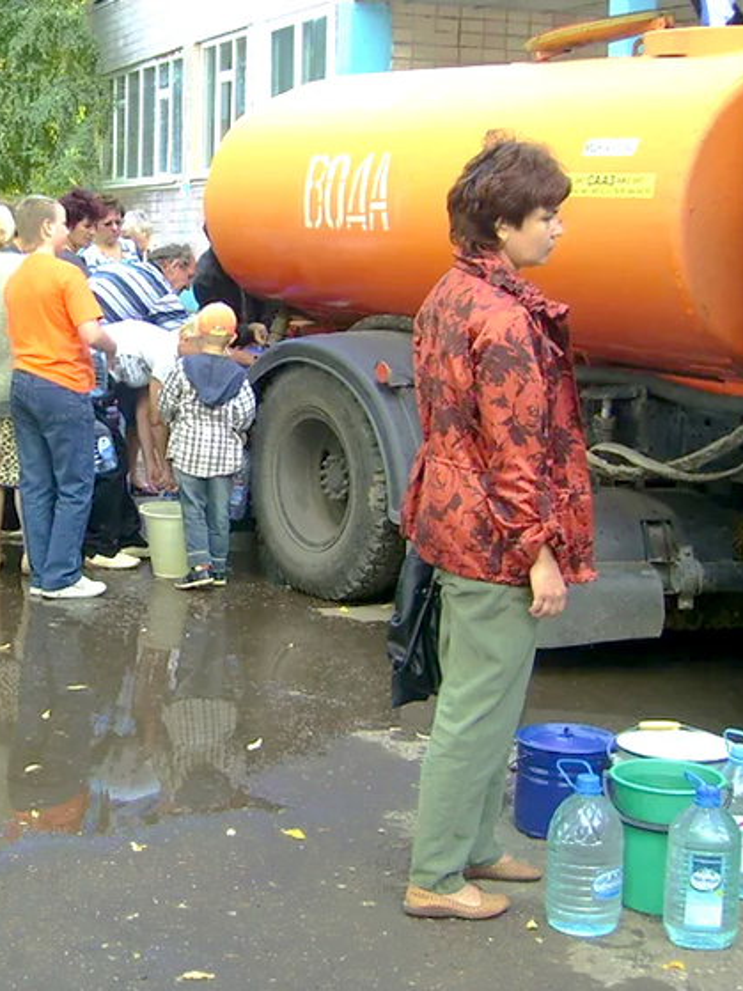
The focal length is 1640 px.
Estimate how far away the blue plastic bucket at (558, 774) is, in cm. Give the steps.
Endpoints: (544, 723), (544, 839)
Real size ≈ 32.3 cm
Size in pixels = 839 − 723 = 116 px
Distance from the camera = focal length × real size ÷ size in pixels = 1640 × 32.3 ÷ 116 = 456.7 cm
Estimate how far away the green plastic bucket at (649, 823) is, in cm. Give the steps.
Endpoints: (659, 758), (659, 917)
Real size ≈ 40.0 cm
Size in pixels = 917 − 758 = 159 px
Distance from the camera = focal length × real size ÷ size in pixels = 1640 × 40.0 ÷ 159 = 412.6 cm
